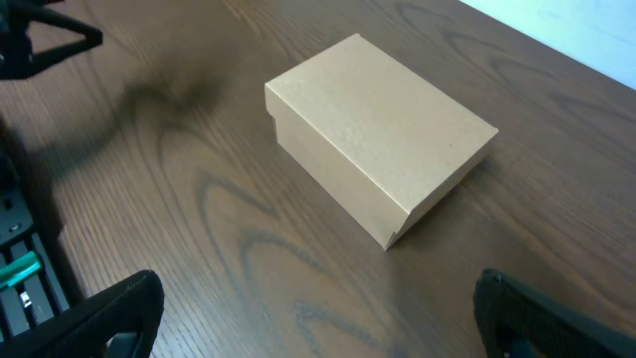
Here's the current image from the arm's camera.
- Right or left: which way to slide the gripper toward the tan container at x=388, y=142? Use a full sentence.
- Horizontally, the tan container is offset from the gripper to the right.
- What's the forward offset of the tan container from the fingertips along the tool axis? Use a full sentence.
- In the gripper's forward direction, the gap from the tips to the tan container measures 0.208 m.
